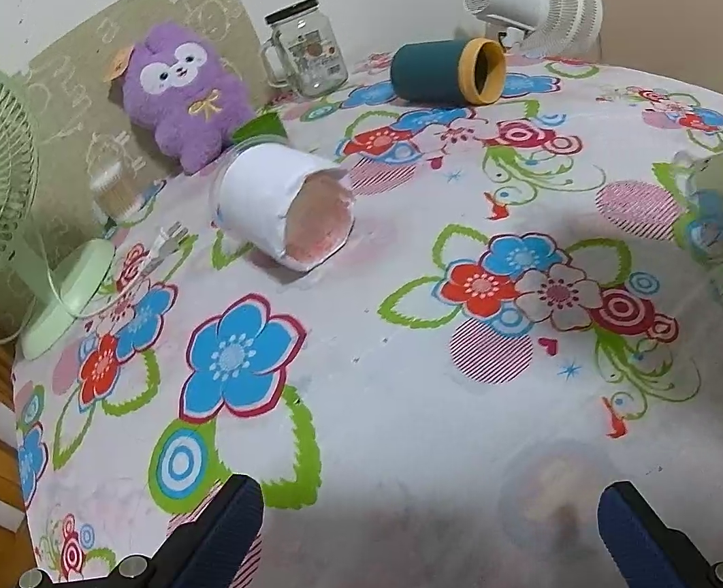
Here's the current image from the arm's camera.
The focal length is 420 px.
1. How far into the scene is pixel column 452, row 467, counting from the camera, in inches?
5.7 inches.
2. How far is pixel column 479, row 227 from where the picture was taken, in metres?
It's roughly 0.232 metres from the lens.
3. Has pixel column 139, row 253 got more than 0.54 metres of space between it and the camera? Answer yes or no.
no
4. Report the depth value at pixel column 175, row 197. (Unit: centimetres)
Its depth is about 46.7 centimetres.
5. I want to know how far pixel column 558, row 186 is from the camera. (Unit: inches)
Estimated at 9.3 inches.
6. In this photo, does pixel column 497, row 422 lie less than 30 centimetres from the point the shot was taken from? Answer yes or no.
yes
